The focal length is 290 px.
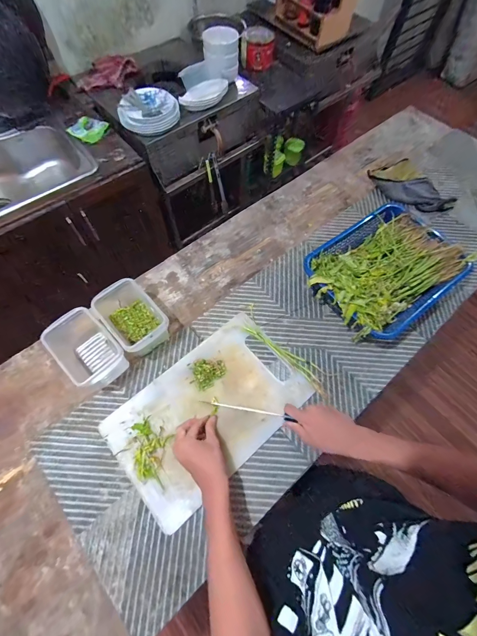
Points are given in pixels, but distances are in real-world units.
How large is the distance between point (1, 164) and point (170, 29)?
37.87 inches

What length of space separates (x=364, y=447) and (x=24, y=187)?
168.7 cm

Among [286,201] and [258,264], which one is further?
[286,201]

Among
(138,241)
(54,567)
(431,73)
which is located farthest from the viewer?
(431,73)

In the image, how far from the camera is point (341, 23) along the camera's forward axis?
121.3 cm

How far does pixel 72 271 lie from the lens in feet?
3.758

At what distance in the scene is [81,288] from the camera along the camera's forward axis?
1187 millimetres

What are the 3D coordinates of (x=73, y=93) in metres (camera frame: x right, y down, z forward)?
(-0.688, -0.935, 1.205)

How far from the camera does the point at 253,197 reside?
159.6cm

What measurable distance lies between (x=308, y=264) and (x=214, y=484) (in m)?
0.490

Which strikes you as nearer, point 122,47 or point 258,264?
point 258,264

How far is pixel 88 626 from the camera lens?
18.58 inches

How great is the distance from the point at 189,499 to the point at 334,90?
1.753m

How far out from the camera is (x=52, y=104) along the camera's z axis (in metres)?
1.202

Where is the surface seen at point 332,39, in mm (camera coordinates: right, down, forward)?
(405, -1203, 1248)

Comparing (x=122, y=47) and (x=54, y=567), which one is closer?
(x=54, y=567)

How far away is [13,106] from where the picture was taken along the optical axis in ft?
3.785

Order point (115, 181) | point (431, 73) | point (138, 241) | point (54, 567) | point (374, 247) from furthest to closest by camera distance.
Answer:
point (431, 73) → point (138, 241) → point (115, 181) → point (374, 247) → point (54, 567)

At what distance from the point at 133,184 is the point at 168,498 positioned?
3.592 ft

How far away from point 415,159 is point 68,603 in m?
1.400

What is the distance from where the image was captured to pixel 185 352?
2.185 ft

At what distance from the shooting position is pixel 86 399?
24.46 inches

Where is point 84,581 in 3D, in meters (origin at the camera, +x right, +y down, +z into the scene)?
(-0.264, 0.451, 0.494)
